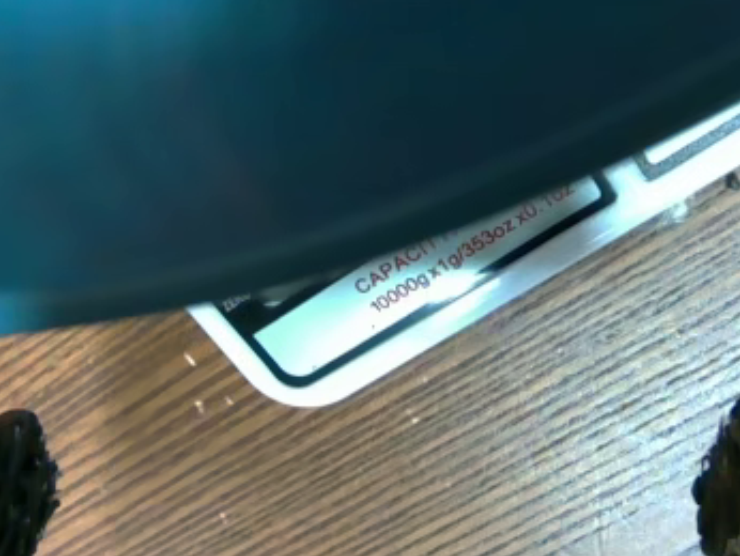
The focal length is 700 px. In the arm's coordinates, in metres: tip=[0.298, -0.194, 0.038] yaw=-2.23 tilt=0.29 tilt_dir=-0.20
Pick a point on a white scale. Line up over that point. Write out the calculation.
White scale: at (315, 334)
Going straight down, the gripper lands at: (408, 360)
Gap right in the image ≈ -0.016 m
Gap up in the image ≈ 0.005 m
Image right, in the arm's axes = (cos(yaw), sin(yaw)) = (cos(-2.23), sin(-2.23)) = (-0.612, -0.790)
Image up, in the arm's axes = (-sin(yaw), cos(yaw)) = (0.790, -0.612)
Move = gap right × image right + gap up × image up = -0.016 × (-0.612, -0.790) + 0.005 × (0.790, -0.612) = (0.014, 0.010) m
Target = tip + move = (0.298, -0.194) + (0.014, 0.010) = (0.312, -0.184) m
Distance to move = √(0.014² + 0.010²) = 0.017 m
Already lined up (within 0.02 m)? 0.017 < 0.02, so yes
